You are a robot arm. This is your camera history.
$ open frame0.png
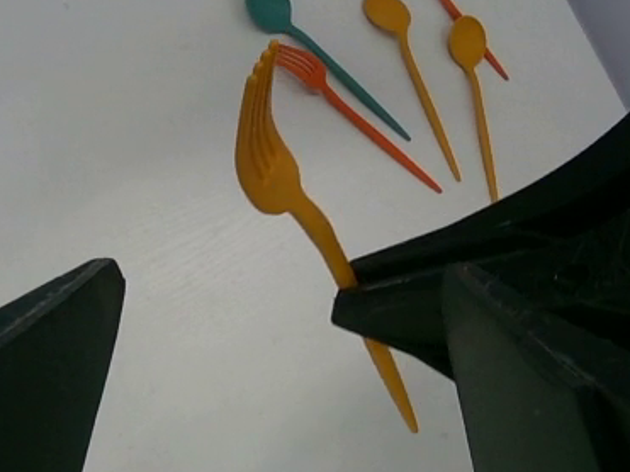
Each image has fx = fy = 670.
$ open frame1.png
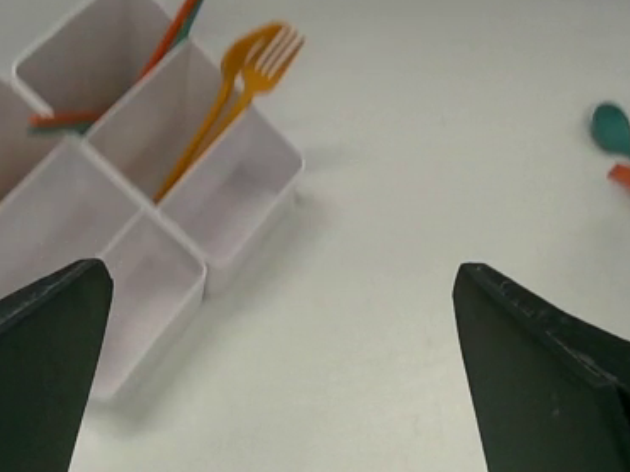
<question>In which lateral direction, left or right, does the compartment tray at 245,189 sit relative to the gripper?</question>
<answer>left</answer>
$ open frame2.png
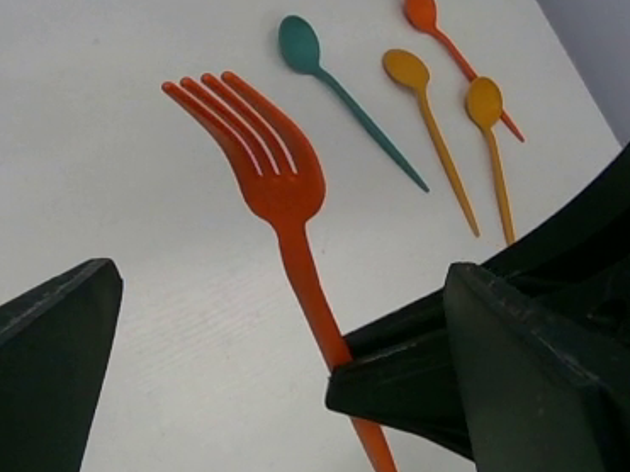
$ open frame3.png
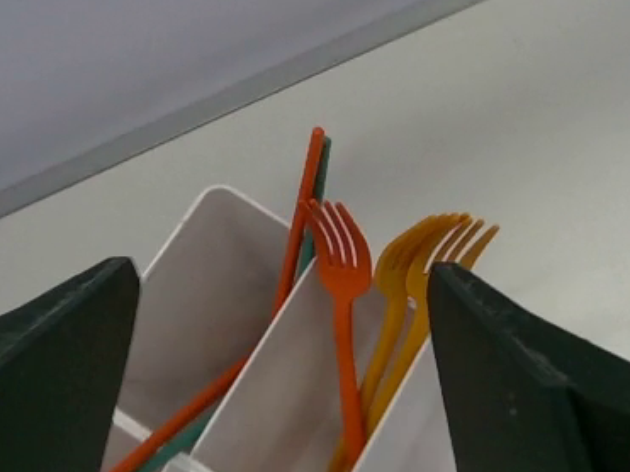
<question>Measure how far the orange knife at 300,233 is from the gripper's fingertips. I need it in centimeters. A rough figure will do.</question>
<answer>11cm</answer>
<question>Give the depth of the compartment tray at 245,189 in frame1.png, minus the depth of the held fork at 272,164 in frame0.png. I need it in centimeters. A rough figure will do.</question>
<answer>31cm</answer>
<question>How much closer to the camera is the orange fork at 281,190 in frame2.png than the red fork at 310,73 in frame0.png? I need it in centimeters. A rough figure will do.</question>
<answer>35cm</answer>
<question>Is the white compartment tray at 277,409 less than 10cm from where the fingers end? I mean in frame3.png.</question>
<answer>no</answer>
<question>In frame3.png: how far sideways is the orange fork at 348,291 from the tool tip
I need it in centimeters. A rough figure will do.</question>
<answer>right: 2cm</answer>
